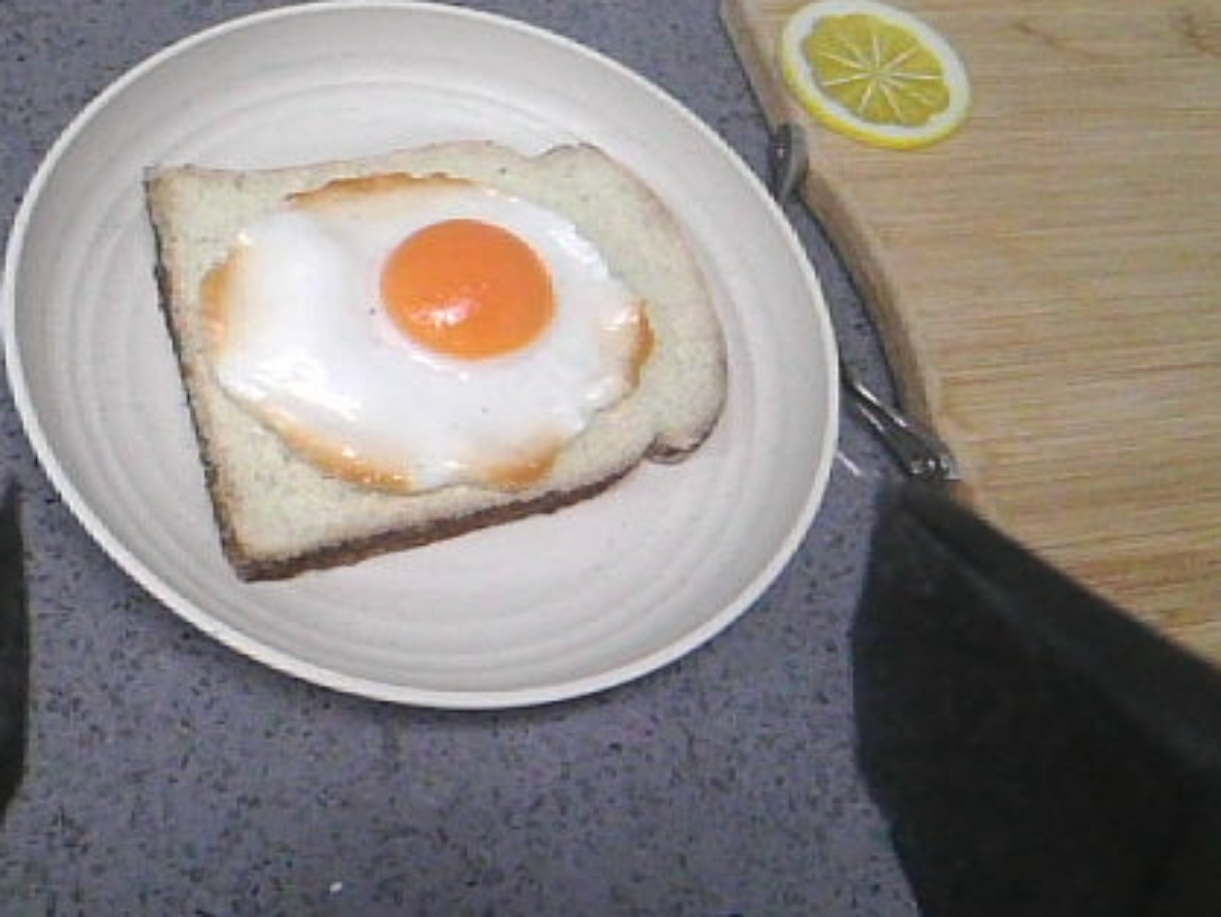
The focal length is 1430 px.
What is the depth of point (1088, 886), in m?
0.080
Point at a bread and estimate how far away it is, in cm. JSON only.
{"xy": [290, 521], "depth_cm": 30.7}
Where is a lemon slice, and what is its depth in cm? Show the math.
Position in the image: (880, 77)
Endpoints: (786, 29), (964, 117)
Size in the image = sqrt((964 - 786)^2 + (117 - 29)^2) = 199 px
Physical size ≈ 5.9 cm
Distance from the camera = focal length * physical size / size in the image = 1430 * 5.9 / 199 = 42.4 cm
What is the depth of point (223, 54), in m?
0.376
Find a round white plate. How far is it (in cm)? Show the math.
Position in the image: (568, 603)
Endpoints: (7, 353), (831, 353)
Size in the image = 831 - 7 = 824 px
Physical size ≈ 19.3 cm
Distance from the camera = focal length * physical size / size in the image = 1430 * 19.3 / 824 = 33.5 cm
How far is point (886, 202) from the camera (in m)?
0.401
